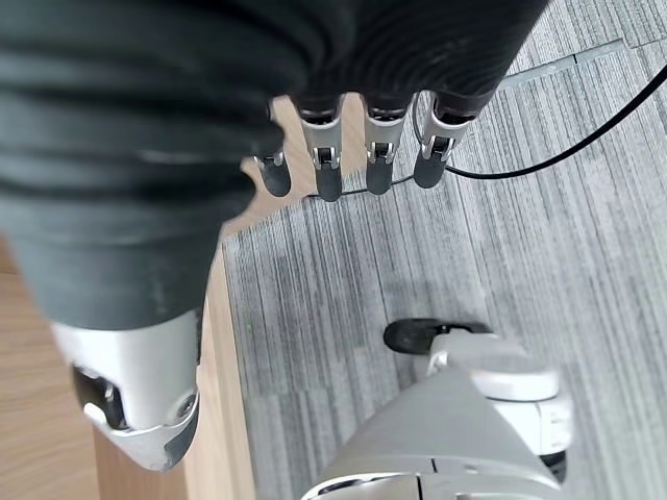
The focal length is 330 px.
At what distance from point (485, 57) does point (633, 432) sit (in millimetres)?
684

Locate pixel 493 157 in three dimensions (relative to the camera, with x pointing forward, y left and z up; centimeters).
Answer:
(59.8, -31.8, 19.6)

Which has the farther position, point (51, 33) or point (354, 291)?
point (354, 291)

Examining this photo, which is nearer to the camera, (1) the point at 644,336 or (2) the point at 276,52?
(2) the point at 276,52

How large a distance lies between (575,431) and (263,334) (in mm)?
568

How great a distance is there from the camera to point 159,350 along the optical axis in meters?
0.069

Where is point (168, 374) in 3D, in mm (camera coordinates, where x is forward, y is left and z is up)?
(76, 35, -25)

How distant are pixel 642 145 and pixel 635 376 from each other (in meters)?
0.371

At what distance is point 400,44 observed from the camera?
0.065 m

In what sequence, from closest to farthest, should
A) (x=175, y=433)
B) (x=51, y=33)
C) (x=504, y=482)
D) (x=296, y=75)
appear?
(x=51, y=33), (x=296, y=75), (x=175, y=433), (x=504, y=482)

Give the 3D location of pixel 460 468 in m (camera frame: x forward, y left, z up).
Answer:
(0.146, -0.063, -0.090)

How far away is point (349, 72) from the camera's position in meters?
0.072

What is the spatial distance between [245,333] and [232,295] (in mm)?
91

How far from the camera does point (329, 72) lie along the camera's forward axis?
0.071m

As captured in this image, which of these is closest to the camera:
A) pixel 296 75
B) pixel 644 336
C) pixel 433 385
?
pixel 296 75

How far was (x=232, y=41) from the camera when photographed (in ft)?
0.150

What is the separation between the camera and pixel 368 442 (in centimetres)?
17.6

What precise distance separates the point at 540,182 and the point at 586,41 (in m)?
0.270

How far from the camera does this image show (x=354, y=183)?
0.668 m

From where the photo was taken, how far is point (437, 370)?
36.7cm

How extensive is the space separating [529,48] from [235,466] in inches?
37.73

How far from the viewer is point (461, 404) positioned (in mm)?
213

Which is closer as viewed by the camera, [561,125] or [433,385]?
[433,385]
